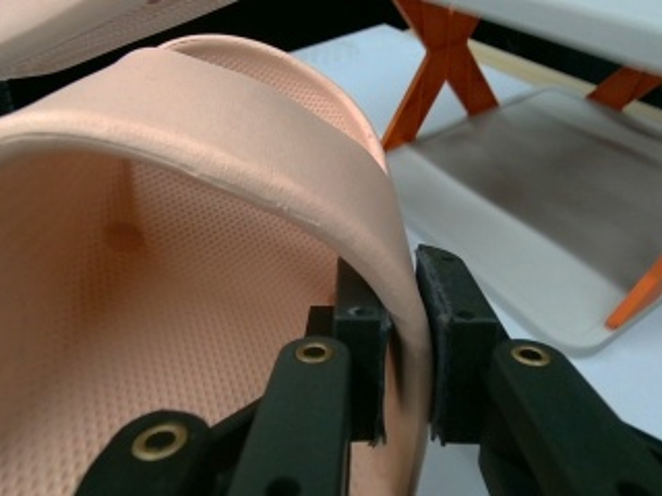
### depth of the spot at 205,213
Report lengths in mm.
approx. 158 mm

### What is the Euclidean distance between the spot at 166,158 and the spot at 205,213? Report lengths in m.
approx. 0.09 m

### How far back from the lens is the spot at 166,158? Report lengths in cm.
approx. 7 cm

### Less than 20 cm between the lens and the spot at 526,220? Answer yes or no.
no

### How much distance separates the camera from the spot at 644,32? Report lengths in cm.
approx. 14 cm

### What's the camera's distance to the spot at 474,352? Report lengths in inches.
approx. 3 in

